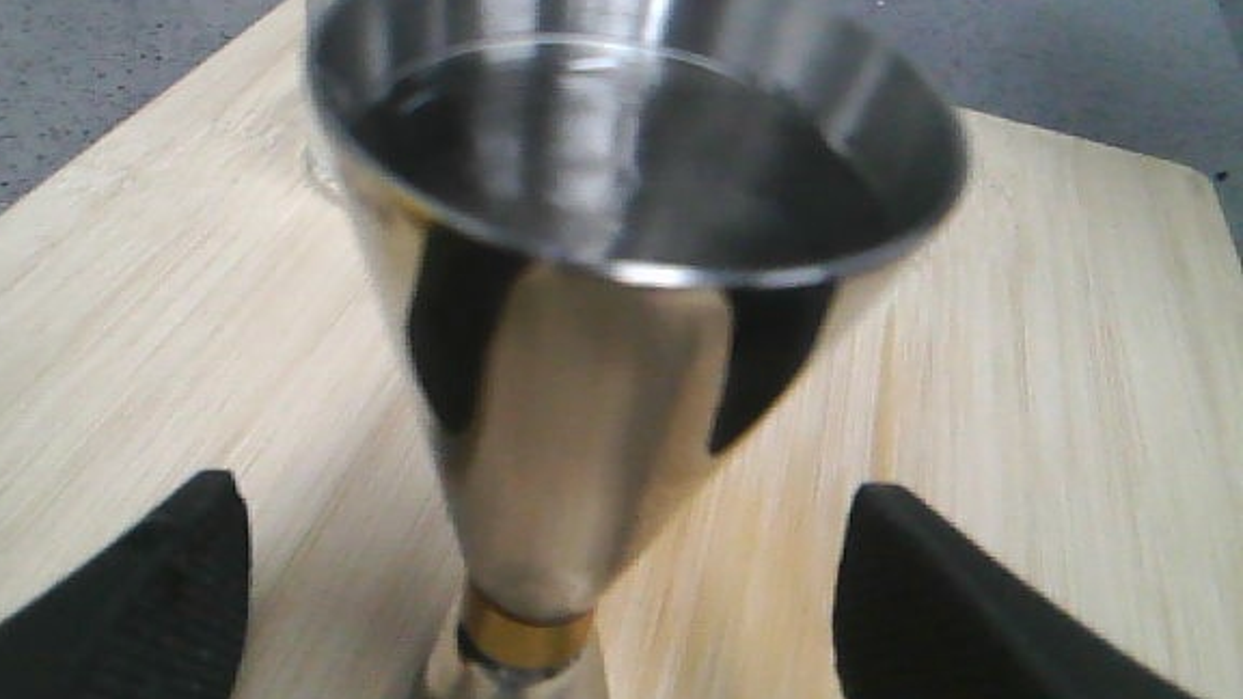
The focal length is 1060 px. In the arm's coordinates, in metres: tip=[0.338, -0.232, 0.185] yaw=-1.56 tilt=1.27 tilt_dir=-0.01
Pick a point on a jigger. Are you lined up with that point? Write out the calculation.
Jigger: pixel (631, 171)
Where the gripper would land if it went straight down: (550, 550)
Gap right in the picture: about 0.002 m
Gap up in the picture: about 0.008 m
Picture right, in the arm's axes = (cos(yaw), sin(yaw)) = (cos(-1.56), sin(-1.56)) = (0.011, -1.000)
Picture up, in the arm's axes = (-sin(yaw), cos(yaw)) = (1.000, 0.011)
Move = gap right * picture right + gap up * picture up = 0.002 * (0.011, -1.000) + 0.008 * (1.000, 0.011) = (0.008, -0.002) m
New position = tip + move = (0.338, -0.232) + (0.008, -0.002) = (0.346, -0.234) m
Length of the move = sqrt(0.008^2 + (-0.002)^2) = 0.008 m
Lined up (within 0.02 m)? 0.008 < 0.02, so yes
